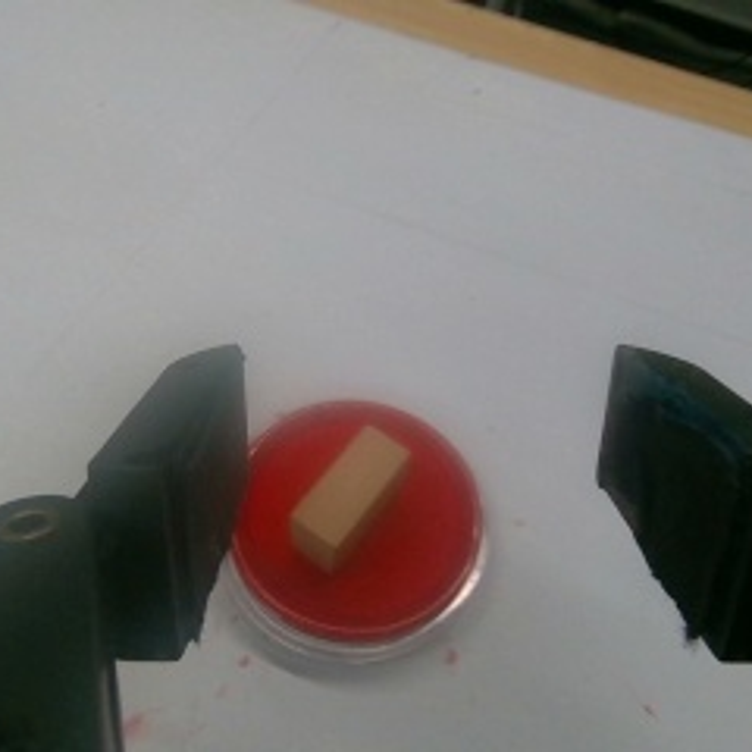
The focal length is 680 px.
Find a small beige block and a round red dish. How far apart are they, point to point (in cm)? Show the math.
Small beige block: at (352, 493), depth ≈ 17.7 cm
Round red dish: at (371, 603), depth ≈ 18.3 cm
Offset across the image ≈ 3.1 cm
Depth offset = 18.3 - 17.7 = 0.6 cm
Straight-line distance = √(offset across the image² + depth offset²) = √(3.1² + 0.6²) = 3.2 cm
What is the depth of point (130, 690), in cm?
17.9
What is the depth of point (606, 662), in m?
0.197
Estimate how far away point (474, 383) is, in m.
0.251
